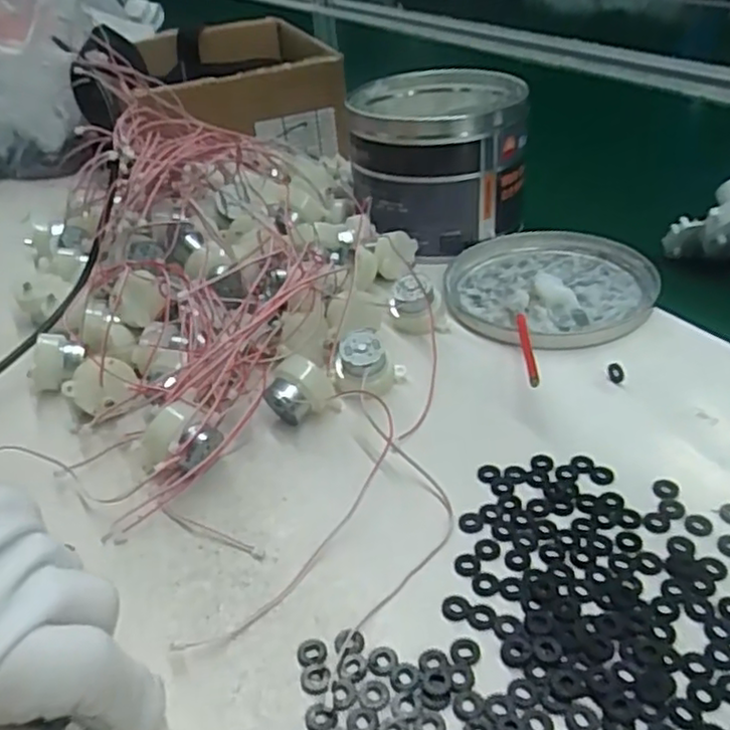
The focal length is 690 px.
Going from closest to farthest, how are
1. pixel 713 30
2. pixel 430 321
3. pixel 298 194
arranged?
pixel 430 321 < pixel 298 194 < pixel 713 30

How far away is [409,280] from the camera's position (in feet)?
1.347

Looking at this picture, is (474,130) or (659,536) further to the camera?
(474,130)

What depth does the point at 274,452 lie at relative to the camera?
347 millimetres

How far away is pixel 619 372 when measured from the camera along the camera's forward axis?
364 millimetres

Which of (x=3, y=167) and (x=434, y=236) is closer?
(x=434, y=236)

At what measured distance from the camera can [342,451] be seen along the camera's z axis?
1.122 ft

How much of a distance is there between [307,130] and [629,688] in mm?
510

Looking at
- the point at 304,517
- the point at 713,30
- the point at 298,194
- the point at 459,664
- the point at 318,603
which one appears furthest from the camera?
the point at 713,30

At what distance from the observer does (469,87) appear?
533mm

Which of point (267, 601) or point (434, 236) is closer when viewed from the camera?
point (267, 601)

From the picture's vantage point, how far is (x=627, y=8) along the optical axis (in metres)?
1.478

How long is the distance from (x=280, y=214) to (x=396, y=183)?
0.082 m

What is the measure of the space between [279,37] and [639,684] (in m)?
0.674

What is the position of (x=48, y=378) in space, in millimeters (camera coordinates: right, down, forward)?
(-181, 8, 395)

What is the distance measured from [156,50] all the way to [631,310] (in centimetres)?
56.1

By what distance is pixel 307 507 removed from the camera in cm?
31.1

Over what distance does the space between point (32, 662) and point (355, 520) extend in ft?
0.467

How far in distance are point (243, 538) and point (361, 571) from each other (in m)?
0.056

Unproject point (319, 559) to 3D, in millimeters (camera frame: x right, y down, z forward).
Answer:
(-19, 80, 286)

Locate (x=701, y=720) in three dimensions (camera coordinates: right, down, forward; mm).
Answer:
(108, 114, 221)

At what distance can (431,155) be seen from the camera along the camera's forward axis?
454 mm

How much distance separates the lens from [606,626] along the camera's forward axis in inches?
9.77
